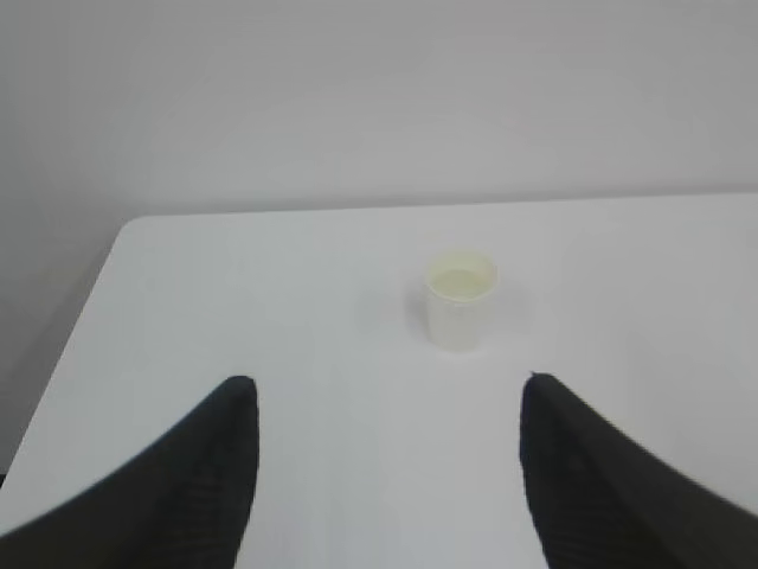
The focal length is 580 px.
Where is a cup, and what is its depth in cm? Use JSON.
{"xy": [462, 277], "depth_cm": 54.0}
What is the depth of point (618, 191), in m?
0.733
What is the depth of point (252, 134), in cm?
65.8
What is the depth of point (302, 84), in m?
0.626
